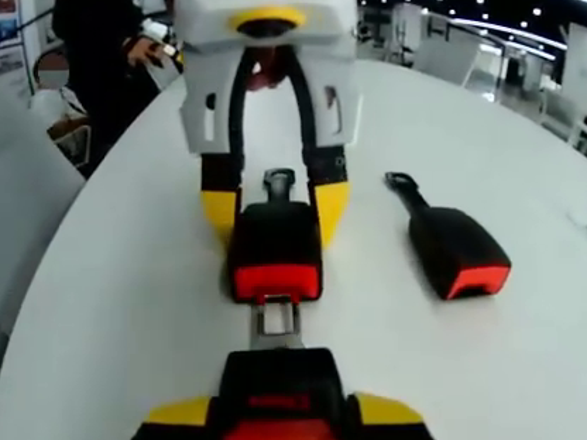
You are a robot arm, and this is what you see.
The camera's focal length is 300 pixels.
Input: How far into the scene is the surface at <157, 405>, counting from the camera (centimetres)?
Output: 11 cm.
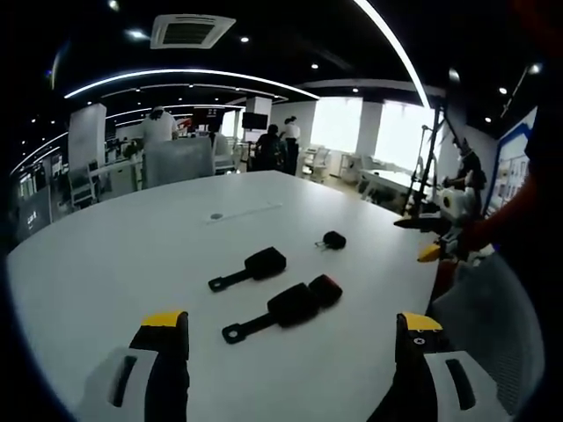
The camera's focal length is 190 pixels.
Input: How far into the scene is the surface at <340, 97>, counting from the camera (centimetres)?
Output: 437 cm.
